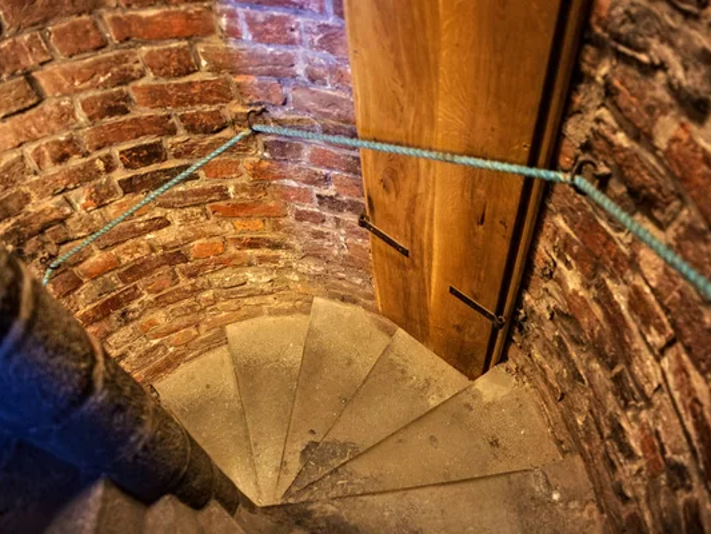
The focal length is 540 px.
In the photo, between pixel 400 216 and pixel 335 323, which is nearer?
pixel 400 216

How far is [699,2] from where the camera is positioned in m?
0.75

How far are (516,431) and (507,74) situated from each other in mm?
1216

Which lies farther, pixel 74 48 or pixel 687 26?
pixel 74 48

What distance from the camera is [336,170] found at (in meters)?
1.81

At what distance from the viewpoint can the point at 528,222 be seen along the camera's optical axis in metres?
1.35

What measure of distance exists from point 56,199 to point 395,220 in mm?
1088

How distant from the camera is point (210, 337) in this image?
256cm

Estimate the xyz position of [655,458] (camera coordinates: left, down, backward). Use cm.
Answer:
(-67, 42, -119)

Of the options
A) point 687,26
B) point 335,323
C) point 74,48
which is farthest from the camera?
point 335,323

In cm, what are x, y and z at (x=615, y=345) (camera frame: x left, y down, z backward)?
(-60, 18, -124)

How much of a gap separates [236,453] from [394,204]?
1284 mm

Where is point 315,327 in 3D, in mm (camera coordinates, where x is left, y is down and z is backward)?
(177, 268, -2362)

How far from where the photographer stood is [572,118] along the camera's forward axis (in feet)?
3.65

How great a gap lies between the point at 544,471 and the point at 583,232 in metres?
0.83

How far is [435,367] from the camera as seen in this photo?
2.09 m

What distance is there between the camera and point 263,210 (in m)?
2.07

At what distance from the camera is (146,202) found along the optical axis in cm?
182

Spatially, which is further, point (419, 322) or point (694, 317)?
point (419, 322)

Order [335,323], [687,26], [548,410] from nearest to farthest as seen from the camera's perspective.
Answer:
[687,26] < [548,410] < [335,323]

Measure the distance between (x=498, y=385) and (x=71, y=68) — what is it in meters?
1.67

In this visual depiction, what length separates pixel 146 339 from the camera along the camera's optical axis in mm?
2337

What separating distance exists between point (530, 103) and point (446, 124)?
0.23 meters
